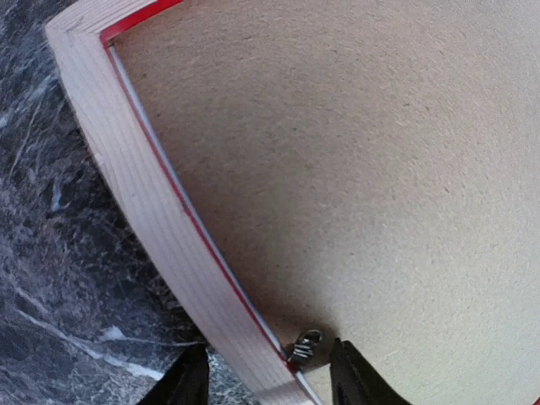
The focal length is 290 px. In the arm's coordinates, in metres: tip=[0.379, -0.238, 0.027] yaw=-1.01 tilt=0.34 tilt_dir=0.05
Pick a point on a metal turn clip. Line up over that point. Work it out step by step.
Metal turn clip: at (305, 343)
Going straight down, the gripper lands at: (269, 357)
Offset right in the image ~ 0.013 m
Offset up in the image ~ 0.005 m
Image right, in the arm's axes = (cos(yaw), sin(yaw)) = (cos(-1.01), sin(-1.01)) = (0.532, -0.847)
Image up, in the arm's axes = (-sin(yaw), cos(yaw)) = (0.847, 0.532)
Move = offset right * image right + offset up * image up = 0.013 * (0.532, -0.847) + 0.005 * (0.847, 0.532) = (0.011, -0.008) m
Target = tip + move = (0.379, -0.238) + (0.011, -0.008) = (0.390, -0.246) m
Distance to move = sqrt(0.011**2 + (-0.008)**2) = 0.014 m
Already lined up (within 0.02 m)? 0.014 < 0.02, so yes
